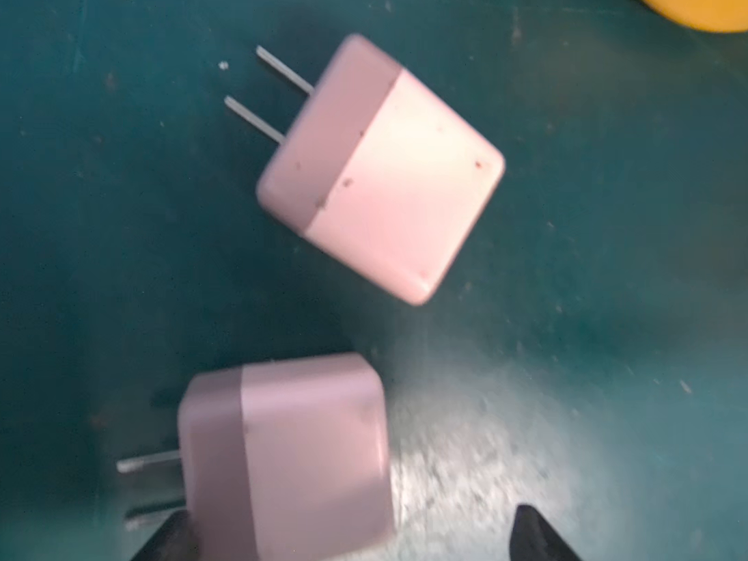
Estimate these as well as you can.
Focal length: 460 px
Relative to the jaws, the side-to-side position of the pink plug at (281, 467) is 1.6 centimetres left.
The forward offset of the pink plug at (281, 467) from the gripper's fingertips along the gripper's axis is 0.5 centimetres.
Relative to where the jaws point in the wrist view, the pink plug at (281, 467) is 0.4 centimetres up.
